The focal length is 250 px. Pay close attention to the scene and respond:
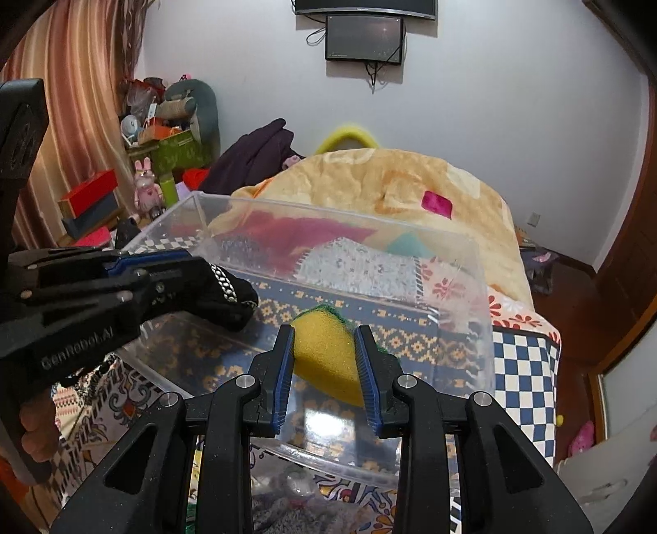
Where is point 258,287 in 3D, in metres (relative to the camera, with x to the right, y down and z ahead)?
(-0.057, 0.014, 0.229)

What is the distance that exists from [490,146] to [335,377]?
60.87 inches

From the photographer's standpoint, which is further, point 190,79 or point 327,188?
point 190,79

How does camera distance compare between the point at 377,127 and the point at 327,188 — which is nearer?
the point at 327,188

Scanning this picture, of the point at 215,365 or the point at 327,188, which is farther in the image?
the point at 327,188

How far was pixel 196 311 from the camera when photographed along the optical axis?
0.478 feet

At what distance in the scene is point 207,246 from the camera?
0.252 metres

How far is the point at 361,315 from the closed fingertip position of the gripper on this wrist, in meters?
0.081

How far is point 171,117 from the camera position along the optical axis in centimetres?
123.7

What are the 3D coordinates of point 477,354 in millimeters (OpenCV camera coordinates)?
(79, 41, 105)

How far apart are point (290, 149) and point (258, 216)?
744 millimetres

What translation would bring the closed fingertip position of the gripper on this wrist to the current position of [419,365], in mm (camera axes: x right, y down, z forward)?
(71, 32, 39)

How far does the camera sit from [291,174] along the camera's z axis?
706mm

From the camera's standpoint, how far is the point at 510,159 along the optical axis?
1059 mm

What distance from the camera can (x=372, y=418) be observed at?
0.223ft

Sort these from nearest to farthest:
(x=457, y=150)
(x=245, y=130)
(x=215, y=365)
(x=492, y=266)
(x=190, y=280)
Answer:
1. (x=190, y=280)
2. (x=215, y=365)
3. (x=492, y=266)
4. (x=457, y=150)
5. (x=245, y=130)

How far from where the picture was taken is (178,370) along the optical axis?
6.54 inches

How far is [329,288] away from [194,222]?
5.81 inches

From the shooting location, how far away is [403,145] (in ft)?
4.111

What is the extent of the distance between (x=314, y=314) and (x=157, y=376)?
0.084m

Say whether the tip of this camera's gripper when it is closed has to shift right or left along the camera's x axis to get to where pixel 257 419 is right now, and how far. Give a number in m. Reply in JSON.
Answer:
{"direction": "left", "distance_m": 0.019}

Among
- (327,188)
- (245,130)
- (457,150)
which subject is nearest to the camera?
(327,188)

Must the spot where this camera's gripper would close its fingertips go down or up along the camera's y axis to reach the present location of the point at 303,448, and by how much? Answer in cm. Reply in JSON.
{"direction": "down", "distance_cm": 7.3}

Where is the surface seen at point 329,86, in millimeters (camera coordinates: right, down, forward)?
(45, -1029, 1137)

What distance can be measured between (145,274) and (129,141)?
5.953ft

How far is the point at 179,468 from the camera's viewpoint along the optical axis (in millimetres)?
45

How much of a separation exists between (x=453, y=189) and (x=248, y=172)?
0.602 m
